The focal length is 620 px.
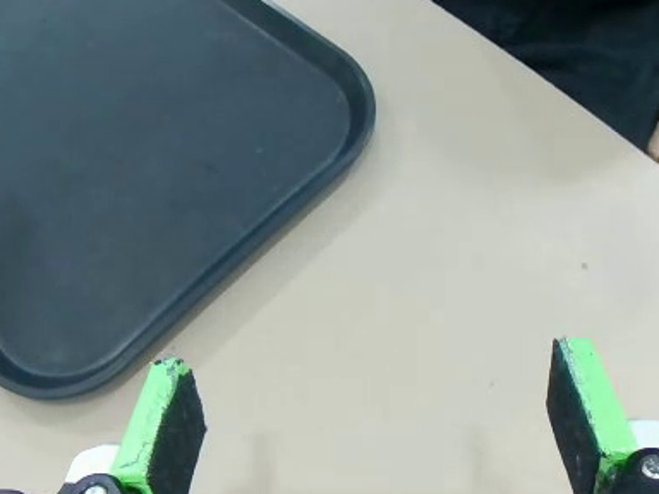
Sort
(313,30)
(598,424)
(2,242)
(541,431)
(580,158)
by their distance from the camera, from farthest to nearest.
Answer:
(313,30)
(580,158)
(2,242)
(541,431)
(598,424)

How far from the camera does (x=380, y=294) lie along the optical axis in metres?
0.301

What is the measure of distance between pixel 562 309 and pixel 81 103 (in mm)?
293

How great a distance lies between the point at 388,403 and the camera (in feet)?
0.908

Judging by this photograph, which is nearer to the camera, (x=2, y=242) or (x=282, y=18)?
(x=2, y=242)

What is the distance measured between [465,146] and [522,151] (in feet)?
0.109

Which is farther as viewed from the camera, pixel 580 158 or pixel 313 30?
pixel 313 30

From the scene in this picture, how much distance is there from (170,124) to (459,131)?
0.163m

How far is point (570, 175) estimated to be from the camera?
334 mm

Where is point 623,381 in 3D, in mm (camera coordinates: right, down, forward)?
(144, 68, 280)

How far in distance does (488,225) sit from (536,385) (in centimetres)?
8.7

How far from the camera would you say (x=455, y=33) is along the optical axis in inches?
15.04

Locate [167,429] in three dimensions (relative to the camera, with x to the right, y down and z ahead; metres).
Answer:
(-0.031, 0.034, 0.111)

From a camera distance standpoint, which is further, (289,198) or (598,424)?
(289,198)

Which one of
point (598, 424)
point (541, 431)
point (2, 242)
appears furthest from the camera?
point (2, 242)

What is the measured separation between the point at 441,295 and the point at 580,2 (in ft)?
1.017

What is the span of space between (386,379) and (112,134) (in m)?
0.202

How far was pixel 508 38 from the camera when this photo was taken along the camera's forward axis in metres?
0.500

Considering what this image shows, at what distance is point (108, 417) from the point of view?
271 mm

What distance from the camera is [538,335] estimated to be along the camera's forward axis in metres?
0.292

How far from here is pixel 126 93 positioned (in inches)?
13.81

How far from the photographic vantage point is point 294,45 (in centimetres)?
36.6

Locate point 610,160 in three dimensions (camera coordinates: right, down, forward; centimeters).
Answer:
(16.4, -5.1, 34.0)
